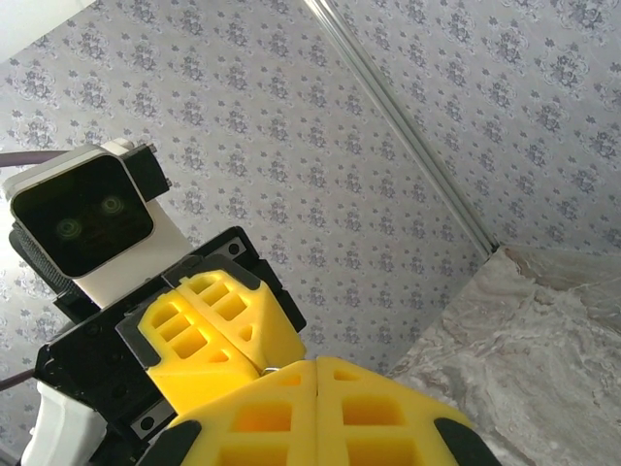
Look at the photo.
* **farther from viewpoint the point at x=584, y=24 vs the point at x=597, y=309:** the point at x=597, y=309
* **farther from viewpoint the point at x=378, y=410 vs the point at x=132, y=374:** the point at x=132, y=374
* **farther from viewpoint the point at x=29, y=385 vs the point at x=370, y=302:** the point at x=370, y=302
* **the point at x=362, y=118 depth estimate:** 85.9 cm
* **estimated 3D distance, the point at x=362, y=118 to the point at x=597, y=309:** 57.7 cm
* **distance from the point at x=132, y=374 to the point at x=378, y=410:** 13.5 cm
